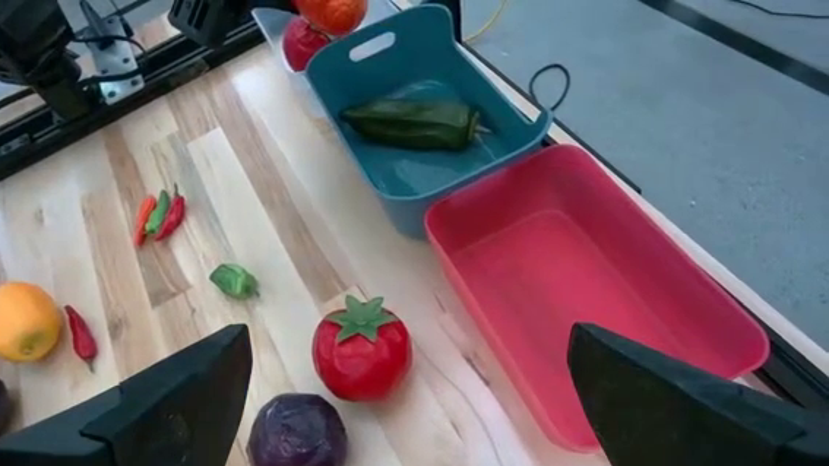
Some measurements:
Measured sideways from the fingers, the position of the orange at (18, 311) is 30.6 centimetres to the left.
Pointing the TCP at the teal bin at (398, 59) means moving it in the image up.
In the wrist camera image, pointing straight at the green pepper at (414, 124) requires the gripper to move up.
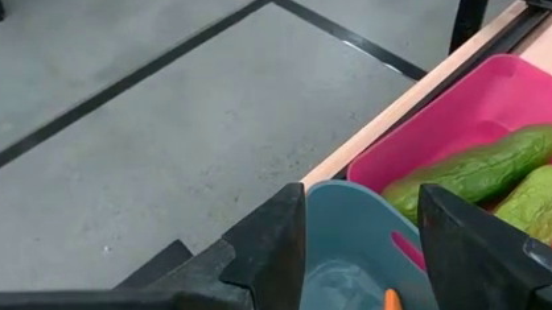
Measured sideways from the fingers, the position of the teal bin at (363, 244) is 1.6 centimetres to the right.
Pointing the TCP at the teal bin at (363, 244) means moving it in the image down.
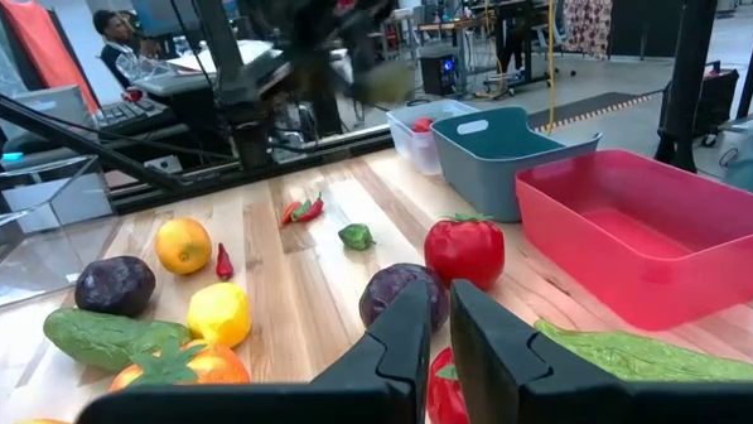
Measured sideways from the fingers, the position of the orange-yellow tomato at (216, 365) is 12.1 centimetres to the left.
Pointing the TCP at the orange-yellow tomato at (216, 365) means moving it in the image down.
